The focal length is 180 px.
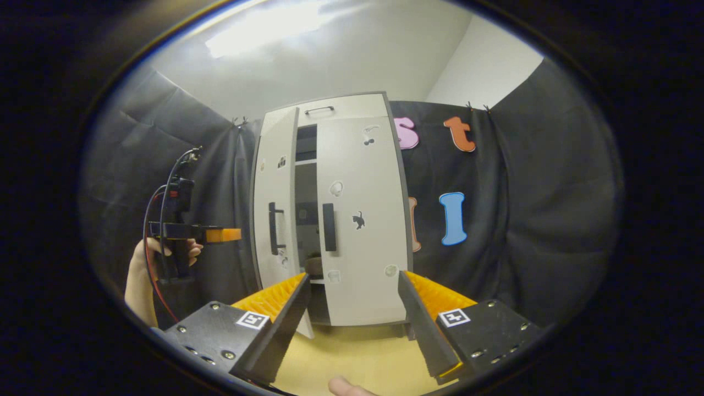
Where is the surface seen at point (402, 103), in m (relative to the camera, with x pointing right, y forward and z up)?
(0.301, 0.892, 0.685)

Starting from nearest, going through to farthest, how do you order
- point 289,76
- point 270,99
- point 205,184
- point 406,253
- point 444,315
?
point 444,315 → point 406,253 → point 205,184 → point 289,76 → point 270,99

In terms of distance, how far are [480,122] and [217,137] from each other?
1.614m

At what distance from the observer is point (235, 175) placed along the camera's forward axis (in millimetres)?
762

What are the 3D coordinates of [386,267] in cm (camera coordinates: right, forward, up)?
(9.6, 46.4, -20.8)

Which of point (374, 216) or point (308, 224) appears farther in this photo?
point (308, 224)

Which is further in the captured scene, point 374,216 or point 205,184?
point 205,184

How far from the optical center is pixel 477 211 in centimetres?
78.9

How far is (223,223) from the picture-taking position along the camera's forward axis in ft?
2.338

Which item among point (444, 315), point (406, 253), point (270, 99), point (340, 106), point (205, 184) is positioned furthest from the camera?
point (270, 99)

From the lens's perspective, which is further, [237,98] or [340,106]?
[237,98]

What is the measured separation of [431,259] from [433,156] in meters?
0.616

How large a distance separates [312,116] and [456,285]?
119.9 centimetres

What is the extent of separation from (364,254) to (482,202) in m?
0.758

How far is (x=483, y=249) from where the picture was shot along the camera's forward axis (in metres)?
0.771

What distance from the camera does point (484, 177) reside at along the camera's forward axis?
0.784 metres

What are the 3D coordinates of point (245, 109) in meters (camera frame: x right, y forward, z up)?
(-1.276, 1.511, 1.250)

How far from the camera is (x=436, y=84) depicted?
1384 millimetres

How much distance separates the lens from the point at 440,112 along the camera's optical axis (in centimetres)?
85.6

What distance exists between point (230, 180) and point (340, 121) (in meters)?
0.663

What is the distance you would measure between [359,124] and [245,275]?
1035 millimetres

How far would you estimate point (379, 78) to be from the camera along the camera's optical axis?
55.96 inches

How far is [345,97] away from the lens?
1.944ft
